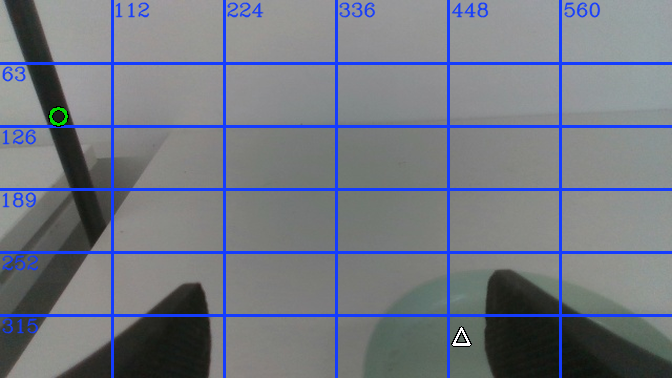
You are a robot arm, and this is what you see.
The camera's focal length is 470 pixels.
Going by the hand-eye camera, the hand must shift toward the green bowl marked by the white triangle down.
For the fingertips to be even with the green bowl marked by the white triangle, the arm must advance 16cm.
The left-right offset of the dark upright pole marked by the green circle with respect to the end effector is 22cm left.
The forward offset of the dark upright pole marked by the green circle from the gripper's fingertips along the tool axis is 27cm.
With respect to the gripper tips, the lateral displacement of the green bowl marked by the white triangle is 8cm right.
